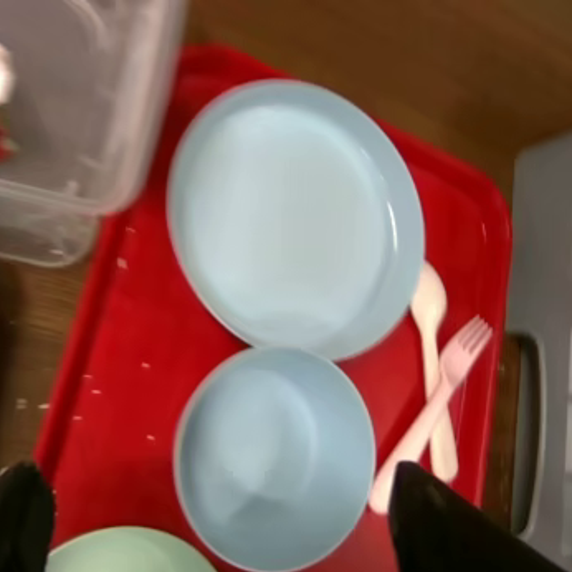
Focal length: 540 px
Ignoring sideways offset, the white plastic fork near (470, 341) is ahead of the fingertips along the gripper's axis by 26.6 cm.
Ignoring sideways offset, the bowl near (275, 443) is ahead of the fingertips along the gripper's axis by 18.8 cm.
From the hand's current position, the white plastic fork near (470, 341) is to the right.
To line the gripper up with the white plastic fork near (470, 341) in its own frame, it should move 18.1 cm to the right and 12.7 cm down.
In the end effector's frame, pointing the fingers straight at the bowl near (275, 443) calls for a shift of 3.3 cm to the right and 15.4 cm down.
